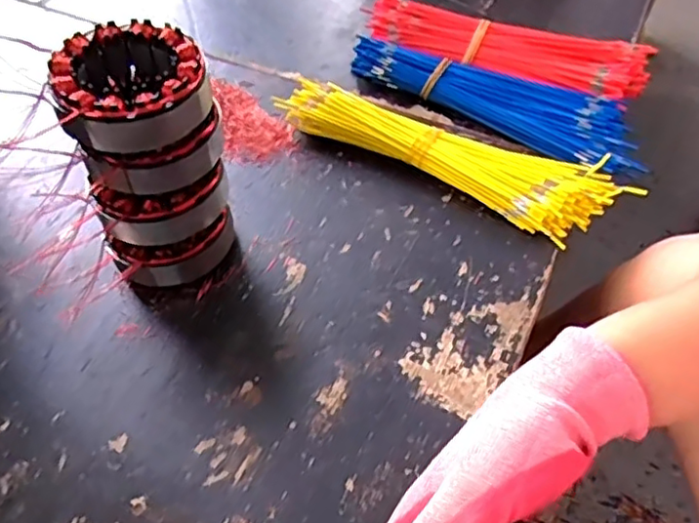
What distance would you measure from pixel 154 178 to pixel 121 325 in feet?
0.36

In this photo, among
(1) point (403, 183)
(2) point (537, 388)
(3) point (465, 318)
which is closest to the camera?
(2) point (537, 388)

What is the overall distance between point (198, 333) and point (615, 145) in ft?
1.16

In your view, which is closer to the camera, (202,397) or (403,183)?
(202,397)

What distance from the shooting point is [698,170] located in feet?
4.14

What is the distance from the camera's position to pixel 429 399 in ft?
1.26

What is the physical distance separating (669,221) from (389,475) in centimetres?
106.0

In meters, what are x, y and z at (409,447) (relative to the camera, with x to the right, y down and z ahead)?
(0.035, 0.107, 0.364)

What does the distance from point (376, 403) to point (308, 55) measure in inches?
14.78

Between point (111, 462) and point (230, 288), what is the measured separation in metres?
0.14

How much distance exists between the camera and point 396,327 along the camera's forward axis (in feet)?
1.37

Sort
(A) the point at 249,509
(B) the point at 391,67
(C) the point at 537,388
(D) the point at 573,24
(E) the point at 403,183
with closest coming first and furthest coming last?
(C) the point at 537,388
(A) the point at 249,509
(E) the point at 403,183
(B) the point at 391,67
(D) the point at 573,24

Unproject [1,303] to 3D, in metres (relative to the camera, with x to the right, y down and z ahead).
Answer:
(-0.243, 0.030, 0.442)

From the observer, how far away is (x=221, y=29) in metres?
0.65

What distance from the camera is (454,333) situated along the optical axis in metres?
0.41

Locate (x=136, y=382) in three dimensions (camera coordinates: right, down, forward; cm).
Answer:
(-13.5, 7.6, 40.1)

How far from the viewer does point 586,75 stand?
54.7 centimetres

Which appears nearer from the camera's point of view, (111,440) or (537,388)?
(537,388)

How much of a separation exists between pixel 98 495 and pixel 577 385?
0.27 m

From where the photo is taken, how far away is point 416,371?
0.40 m

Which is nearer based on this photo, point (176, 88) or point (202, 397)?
point (176, 88)

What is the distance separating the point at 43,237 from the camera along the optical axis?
0.48m

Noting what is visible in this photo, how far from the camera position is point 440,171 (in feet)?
1.61
